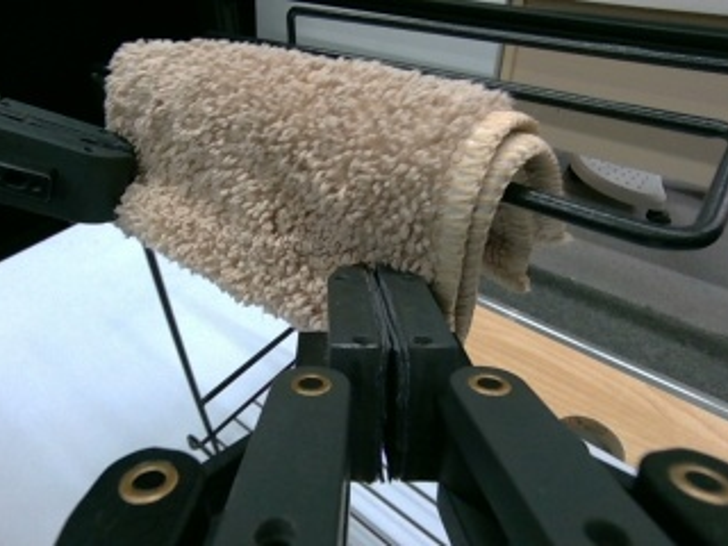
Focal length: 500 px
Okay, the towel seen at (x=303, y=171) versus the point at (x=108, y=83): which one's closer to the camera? The towel seen at (x=303, y=171).
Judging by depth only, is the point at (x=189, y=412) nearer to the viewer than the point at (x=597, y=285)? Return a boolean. True
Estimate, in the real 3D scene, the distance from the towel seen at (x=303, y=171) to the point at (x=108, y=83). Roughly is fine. 8 cm.
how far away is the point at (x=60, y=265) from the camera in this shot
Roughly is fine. 50 cm.
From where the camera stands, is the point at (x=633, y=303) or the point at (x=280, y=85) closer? The point at (x=280, y=85).
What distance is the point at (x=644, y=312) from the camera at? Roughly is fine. 131 cm.
